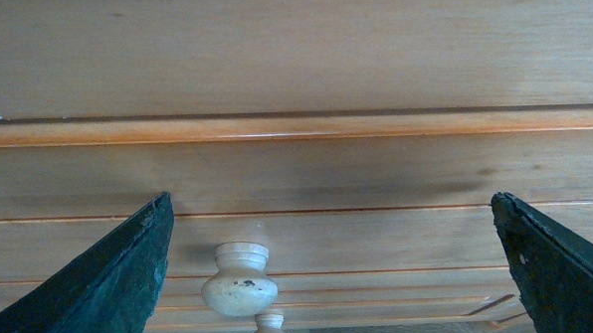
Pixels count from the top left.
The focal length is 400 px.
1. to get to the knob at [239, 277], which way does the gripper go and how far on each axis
Left 2.5 cm; down 3.5 cm; forward 0.4 cm
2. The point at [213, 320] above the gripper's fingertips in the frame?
No
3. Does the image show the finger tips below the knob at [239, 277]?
No
